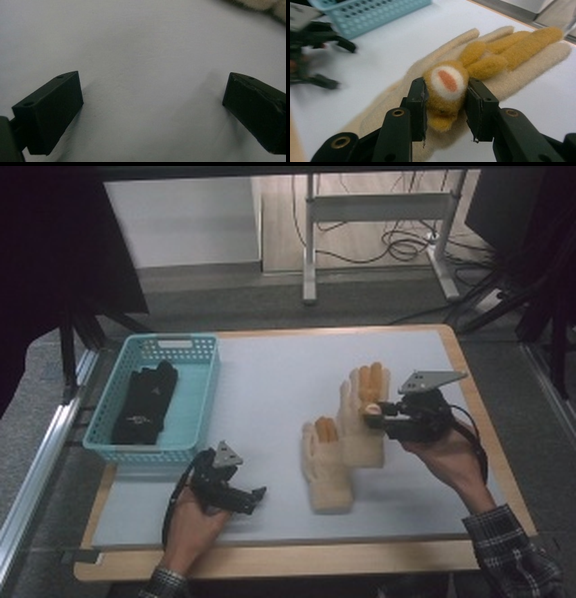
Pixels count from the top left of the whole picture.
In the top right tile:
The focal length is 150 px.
Looking at this photo, is pixel [439, 76] or the basket located at [373, 13] farther from where the picture was taken? -> basket located at [373, 13]
Looking at this photo, is pixel [379, 22] or pixel [438, 125] farther from where the picture was taken? -> pixel [379, 22]
Looking at this photo, is pixel [450, 83] or pixel [531, 106] farther from where the picture was taken? -> pixel [531, 106]
Looking at this photo, is pixel [304, 7] or pixel [446, 25] farther from where the picture was taken? -> pixel [446, 25]
Estimate the distance that separates pixel [439, 76] and the basket located at [373, 13]. Use millimetres. Digits only. -> 319
Estimate how far pixel [446, 25] lies from pixel [531, 106] in the physical scene. Use millimetres. Digits only. -> 265
